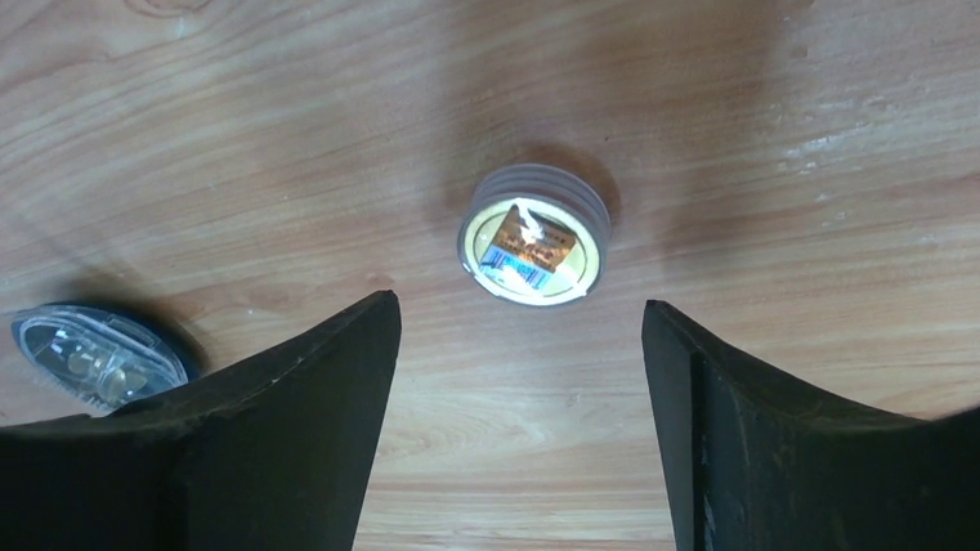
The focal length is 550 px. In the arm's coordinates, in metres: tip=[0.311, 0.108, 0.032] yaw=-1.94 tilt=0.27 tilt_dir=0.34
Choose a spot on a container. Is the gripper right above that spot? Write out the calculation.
Container: pixel (536, 225)
Spot straight below the gripper: (521, 295)
Error right in the image ≈ 0.005 m
Error up in the image ≈ 0.024 m
Image right, in the arm's axes = (cos(yaw), sin(yaw)) = (cos(-1.94), sin(-1.94)) = (-0.361, -0.933)
Image up, in the arm's axes = (-sin(yaw), cos(yaw)) = (0.933, -0.361)
Move = error right × image right + error up × image up = 0.005 × (-0.361, -0.933) + 0.024 × (0.933, -0.361) = (0.021, -0.013) m
New position = tip + move = (0.311, 0.108) + (0.021, -0.013) = (0.332, 0.095) m
Distance to move = √(0.021² + (-0.013)²) = 0.025 m
Lined up (within 0.02 m)? 0.025 ≥ 0.02, so no
